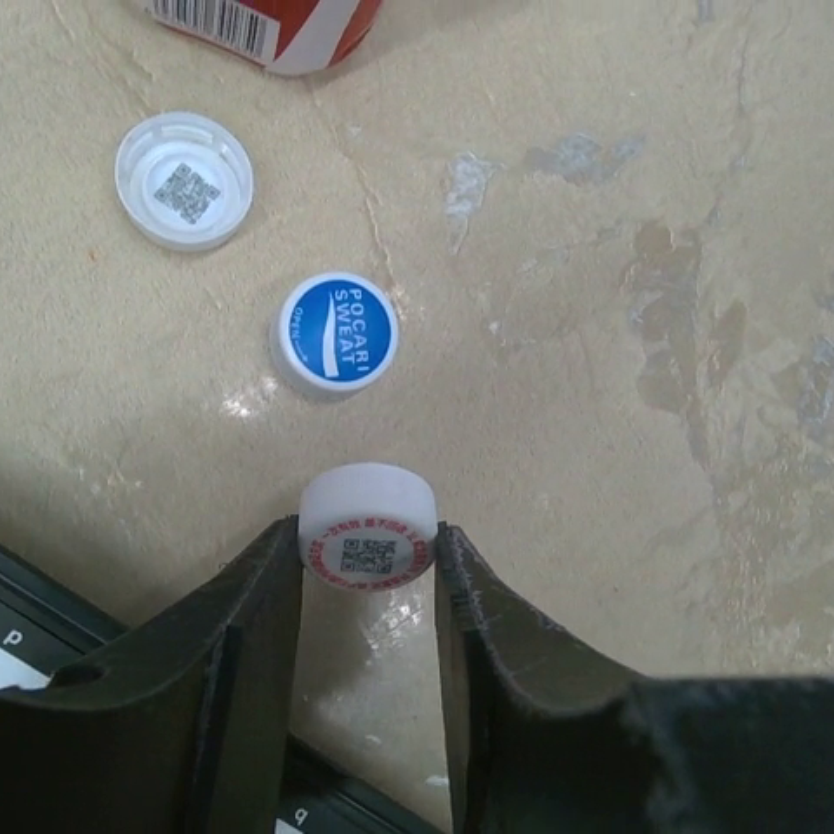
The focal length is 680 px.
fingers to the white cap at [181, 169] forward along the gripper's pointing direction (cm): 6.9
L/R offset from the gripper to the white cap at [181, 169] (cm; positive means left): +4.3
